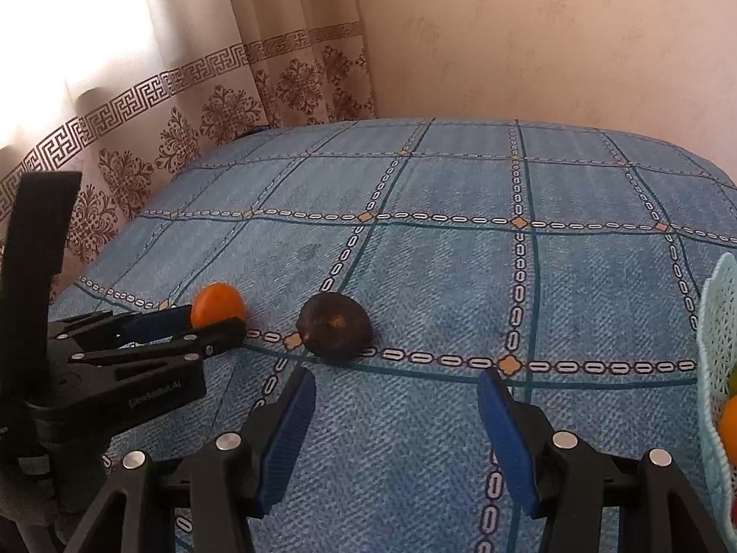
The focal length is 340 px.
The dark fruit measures 0.04 m across.
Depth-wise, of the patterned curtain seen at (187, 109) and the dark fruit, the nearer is the dark fruit.
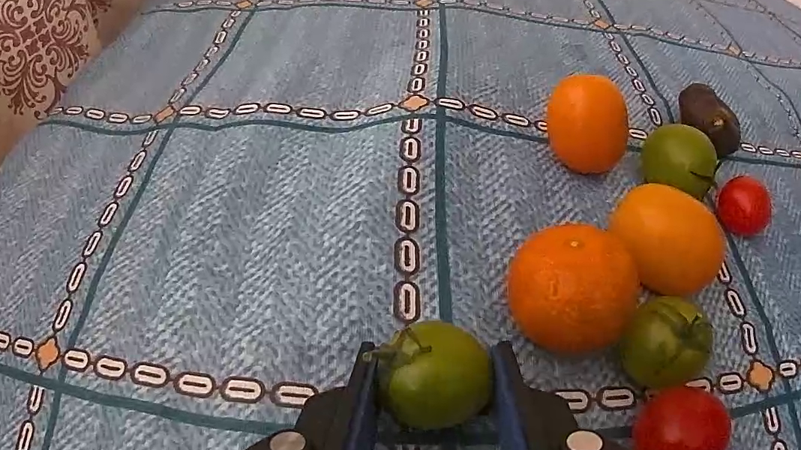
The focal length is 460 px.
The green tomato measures 0.03 m across.
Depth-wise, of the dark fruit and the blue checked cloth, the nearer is the blue checked cloth.
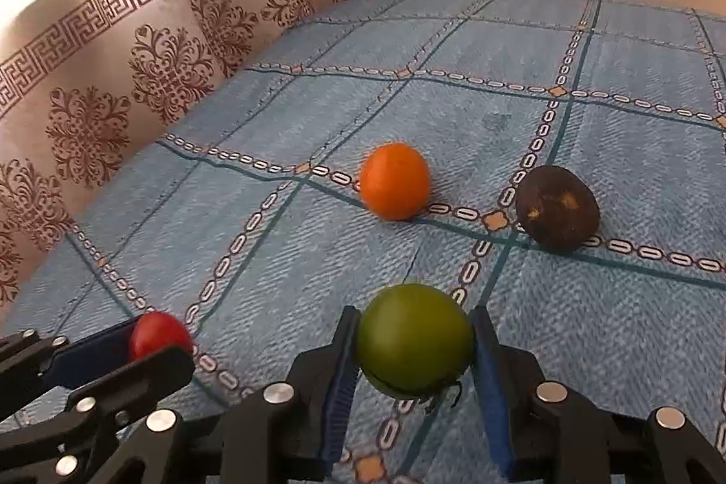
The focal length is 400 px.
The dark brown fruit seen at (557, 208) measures 0.04 m across.
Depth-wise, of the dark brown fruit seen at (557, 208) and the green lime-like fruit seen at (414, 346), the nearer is the green lime-like fruit.
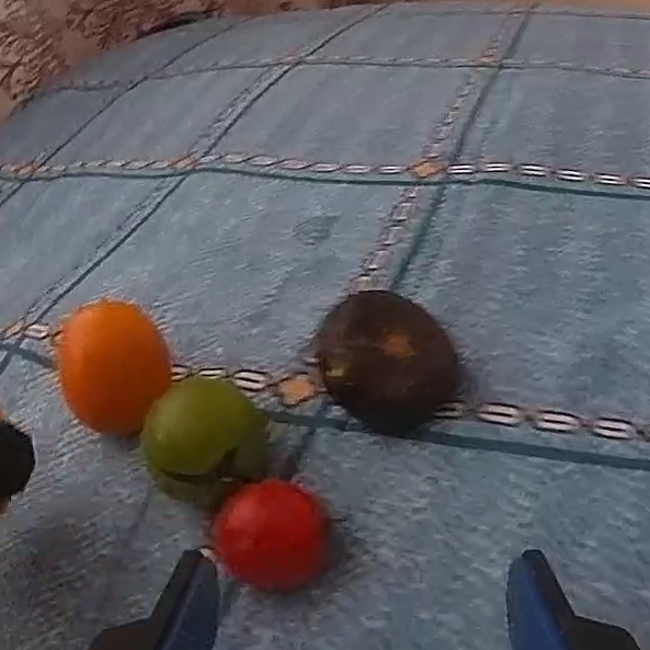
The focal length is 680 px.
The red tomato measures 0.03 m across.
